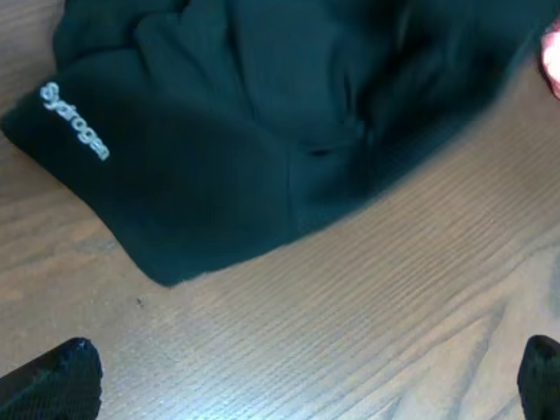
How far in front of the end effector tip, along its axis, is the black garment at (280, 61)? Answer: 11 inches forward.
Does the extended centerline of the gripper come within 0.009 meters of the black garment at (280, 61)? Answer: No.
